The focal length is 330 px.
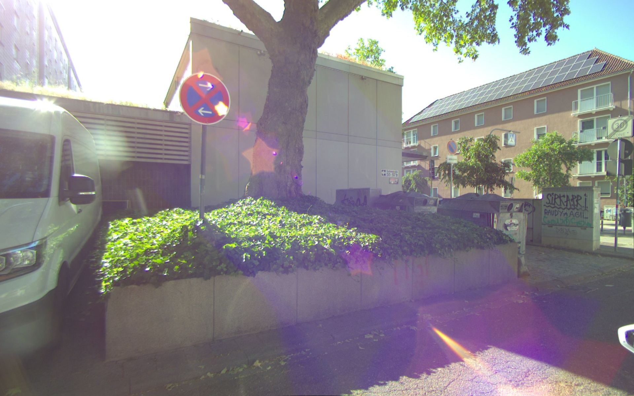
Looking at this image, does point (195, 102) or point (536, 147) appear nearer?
point (195, 102)

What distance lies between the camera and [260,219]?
5.24 meters

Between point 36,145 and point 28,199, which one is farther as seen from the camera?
point 36,145

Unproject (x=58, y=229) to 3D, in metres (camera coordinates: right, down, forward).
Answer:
(-2.72, 0.30, 3.38)

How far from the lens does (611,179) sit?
93.4 ft

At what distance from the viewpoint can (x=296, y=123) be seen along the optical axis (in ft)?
26.2

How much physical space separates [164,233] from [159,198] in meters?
8.73

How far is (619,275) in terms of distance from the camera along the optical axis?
22.9ft

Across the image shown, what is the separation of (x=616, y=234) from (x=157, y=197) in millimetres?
18151

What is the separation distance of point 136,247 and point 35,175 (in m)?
1.19

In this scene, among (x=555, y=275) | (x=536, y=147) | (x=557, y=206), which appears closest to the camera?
(x=555, y=275)

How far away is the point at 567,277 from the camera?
6.71 meters

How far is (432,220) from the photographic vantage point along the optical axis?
20.6ft

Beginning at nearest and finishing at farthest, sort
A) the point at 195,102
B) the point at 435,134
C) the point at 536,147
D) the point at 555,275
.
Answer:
the point at 195,102
the point at 555,275
the point at 536,147
the point at 435,134

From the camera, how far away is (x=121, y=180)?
431 inches

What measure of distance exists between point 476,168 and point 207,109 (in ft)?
61.4

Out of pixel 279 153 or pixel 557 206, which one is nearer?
pixel 279 153

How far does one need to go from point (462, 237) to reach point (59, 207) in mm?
5783

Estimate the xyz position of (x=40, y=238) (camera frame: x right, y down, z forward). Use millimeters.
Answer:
(-2465, 322, 2868)

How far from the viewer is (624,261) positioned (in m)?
8.43

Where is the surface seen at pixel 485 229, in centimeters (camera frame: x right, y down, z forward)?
(314, 52, 615)

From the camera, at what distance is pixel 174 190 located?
11.8m

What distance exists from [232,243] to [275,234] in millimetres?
625
